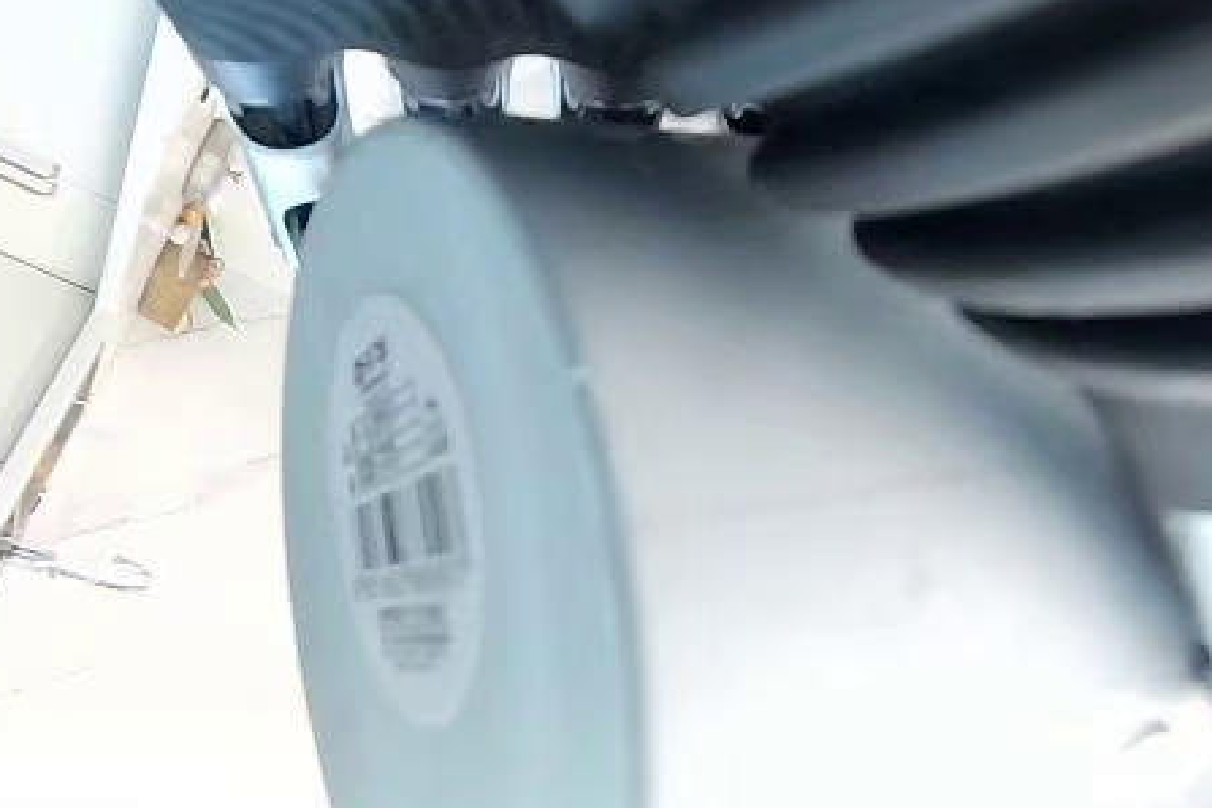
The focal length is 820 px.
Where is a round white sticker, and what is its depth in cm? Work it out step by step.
Pixel: (405, 505)
Edge pixels: (375, 296), (438, 722)
Span in the image = √((438 − 375)² + (722 − 296)²) = 431 px
Physical span ≈ 4.2 cm
Distance from the camera = focal length × physical span / span in the image = 820 × 4.2 / 431 = 8.0 cm
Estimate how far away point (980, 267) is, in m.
0.06
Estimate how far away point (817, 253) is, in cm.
7.0
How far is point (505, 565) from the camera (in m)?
0.07
